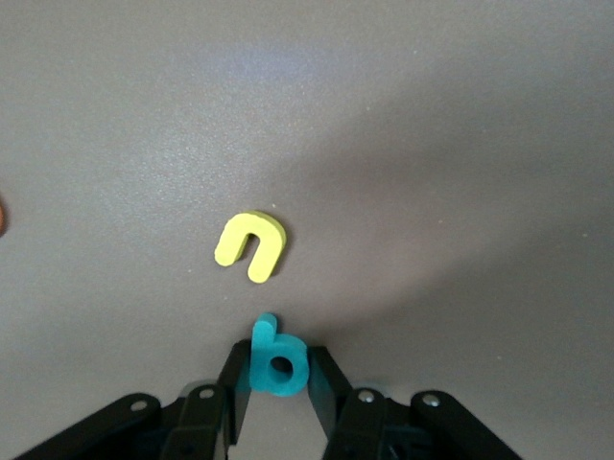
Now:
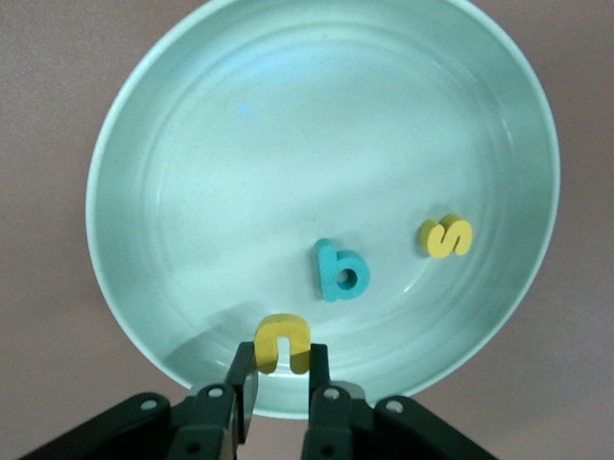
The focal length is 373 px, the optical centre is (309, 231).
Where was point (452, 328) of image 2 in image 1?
out of view
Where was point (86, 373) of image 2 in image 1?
out of view
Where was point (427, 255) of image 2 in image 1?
out of view
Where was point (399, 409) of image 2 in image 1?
on the gripper
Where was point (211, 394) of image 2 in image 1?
on the gripper
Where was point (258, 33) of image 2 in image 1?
out of view
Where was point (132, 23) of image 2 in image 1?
out of view
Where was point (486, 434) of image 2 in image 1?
out of view
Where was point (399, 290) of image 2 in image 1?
out of view
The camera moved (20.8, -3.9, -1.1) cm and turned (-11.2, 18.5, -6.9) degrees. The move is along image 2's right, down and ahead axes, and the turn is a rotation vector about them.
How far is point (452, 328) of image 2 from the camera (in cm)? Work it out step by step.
In image 1: out of view, so can't triangulate
Depth: about 19.9 cm
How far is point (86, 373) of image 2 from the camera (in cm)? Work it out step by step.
In image 1: out of view, so can't triangulate
Depth: about 19.5 cm
